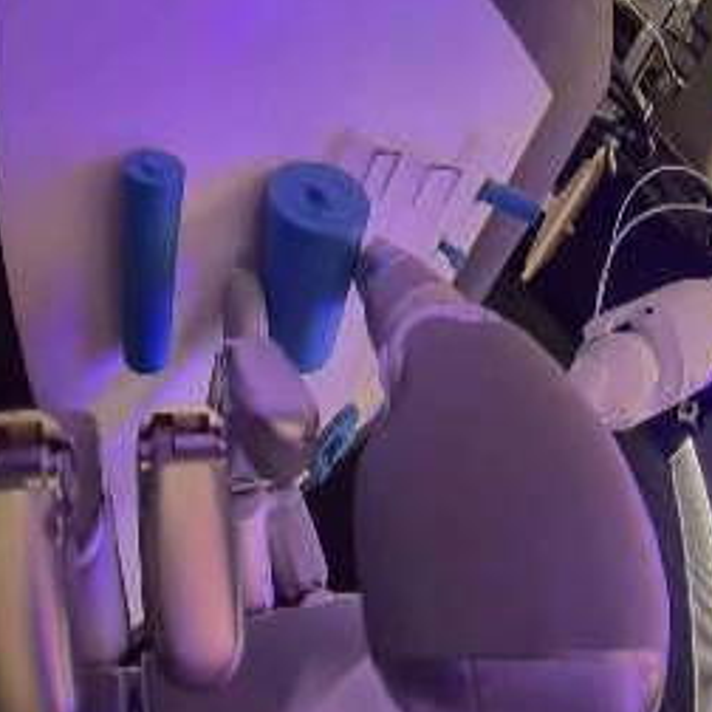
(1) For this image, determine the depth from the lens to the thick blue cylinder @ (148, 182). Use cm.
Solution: 7.0 cm
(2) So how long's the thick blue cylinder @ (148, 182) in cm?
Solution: 4.9 cm
